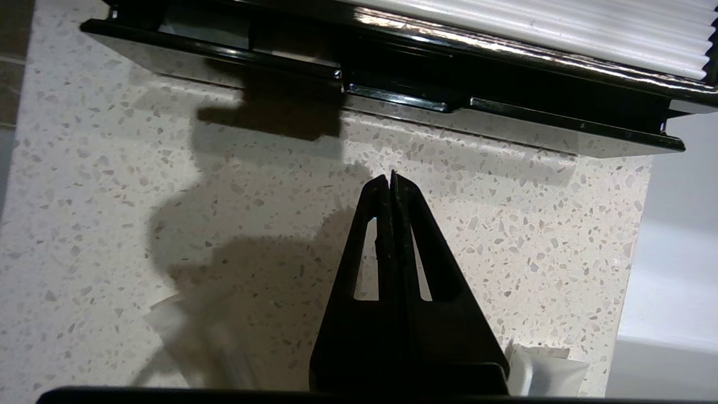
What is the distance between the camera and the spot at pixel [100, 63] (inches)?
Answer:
6.5 inches
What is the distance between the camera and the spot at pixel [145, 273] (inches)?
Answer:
6.8 inches
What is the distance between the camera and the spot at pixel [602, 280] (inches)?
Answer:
7.6 inches
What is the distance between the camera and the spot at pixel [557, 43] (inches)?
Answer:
4.6 inches
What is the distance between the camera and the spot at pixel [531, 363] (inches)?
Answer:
7.4 inches
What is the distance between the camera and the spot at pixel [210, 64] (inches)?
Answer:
5.1 inches
